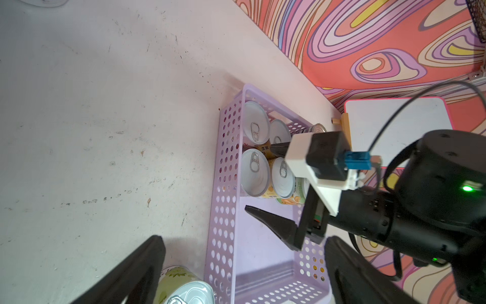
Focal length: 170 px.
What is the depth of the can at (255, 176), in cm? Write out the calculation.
True size ~ 7.5 cm
Edge pixels: (255, 196), (256, 149)
Size in pixels = sqrt((256 - 255)**2 + (196 - 149)**2) = 47 px
Distance from the camera = focal length * true size / size in pixels = 170 * 7.5 / 47 = 27.1 cm
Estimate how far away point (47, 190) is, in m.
0.172
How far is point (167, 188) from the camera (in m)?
0.246
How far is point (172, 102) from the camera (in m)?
0.275
